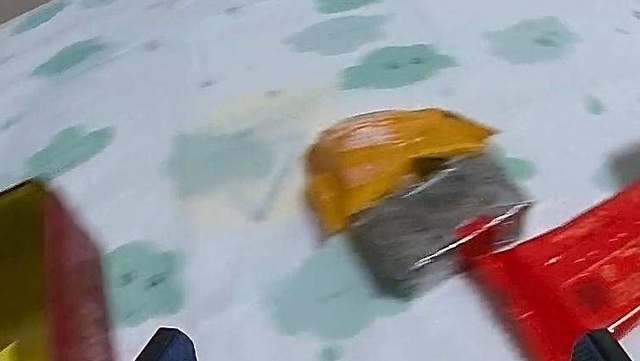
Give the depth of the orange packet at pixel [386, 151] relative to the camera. 216 mm or so.
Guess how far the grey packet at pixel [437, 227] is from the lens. The depth is 193 mm.
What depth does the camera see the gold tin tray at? 181 mm, roughly.
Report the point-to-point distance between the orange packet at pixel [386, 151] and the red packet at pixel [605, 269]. About 102 mm apart.
